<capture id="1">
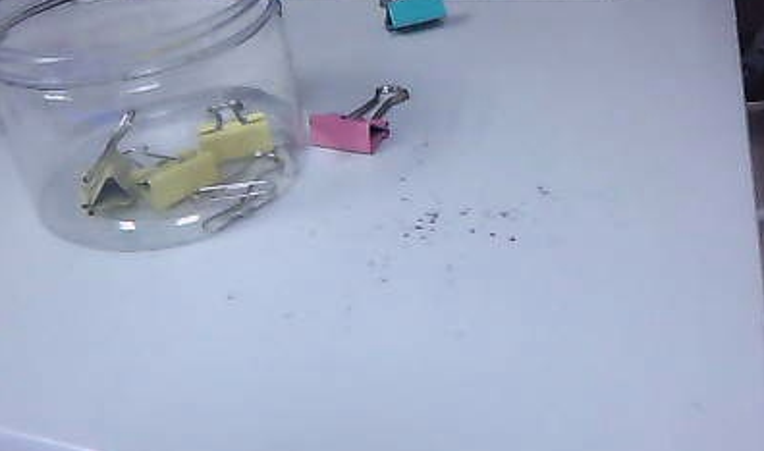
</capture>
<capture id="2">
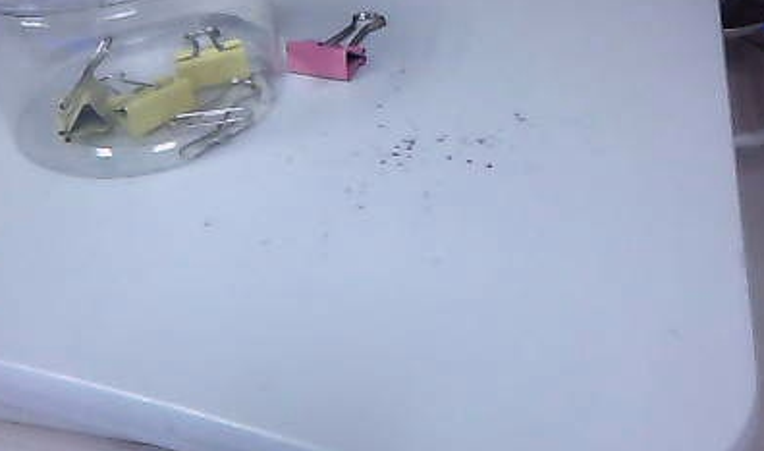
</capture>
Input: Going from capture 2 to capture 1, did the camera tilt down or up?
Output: up
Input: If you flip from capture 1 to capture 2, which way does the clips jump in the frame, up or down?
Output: up
